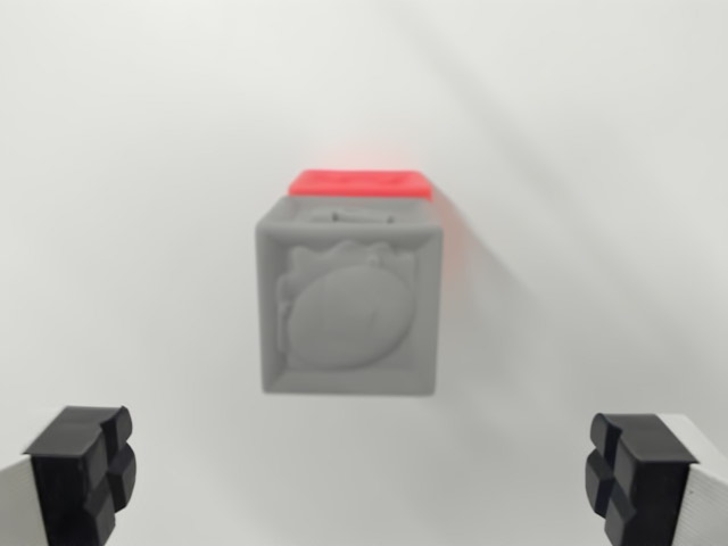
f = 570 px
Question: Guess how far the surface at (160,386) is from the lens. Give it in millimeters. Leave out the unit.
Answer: 286

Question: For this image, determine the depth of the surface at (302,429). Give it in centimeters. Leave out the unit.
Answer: 29.4

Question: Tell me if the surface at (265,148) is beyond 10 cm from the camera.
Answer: yes

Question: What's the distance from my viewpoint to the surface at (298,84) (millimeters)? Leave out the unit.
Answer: 248

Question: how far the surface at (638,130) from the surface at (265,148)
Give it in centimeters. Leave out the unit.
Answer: 16.4

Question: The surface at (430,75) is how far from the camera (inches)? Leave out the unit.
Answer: 9.7

